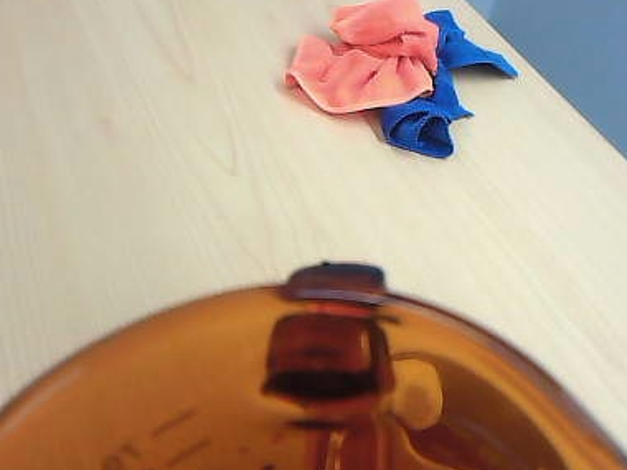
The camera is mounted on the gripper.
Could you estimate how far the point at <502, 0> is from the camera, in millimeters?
It's roughly 2554 mm from the lens.
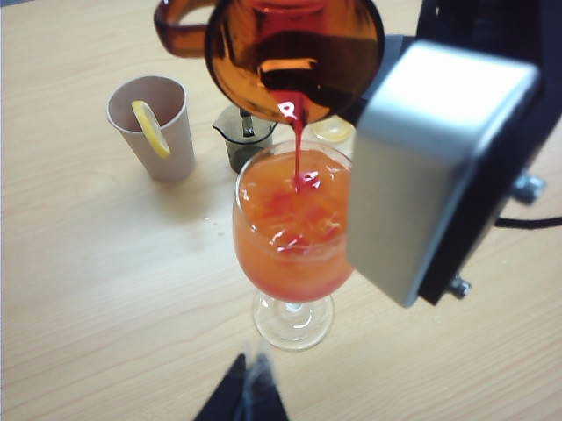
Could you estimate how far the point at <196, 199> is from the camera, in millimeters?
It's roughly 429 mm from the lens.
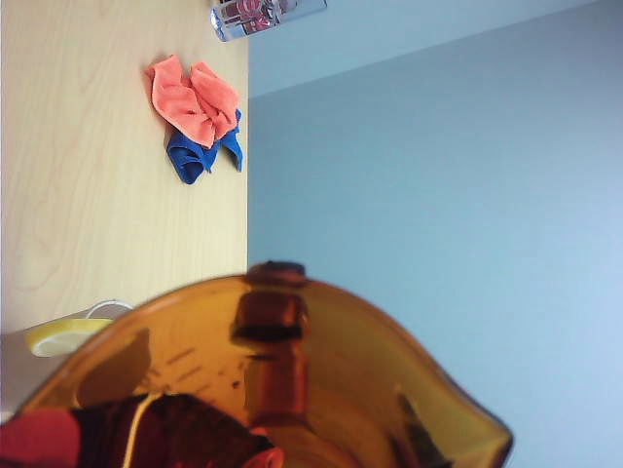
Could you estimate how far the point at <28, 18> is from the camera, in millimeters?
It's roughly 395 mm from the lens.
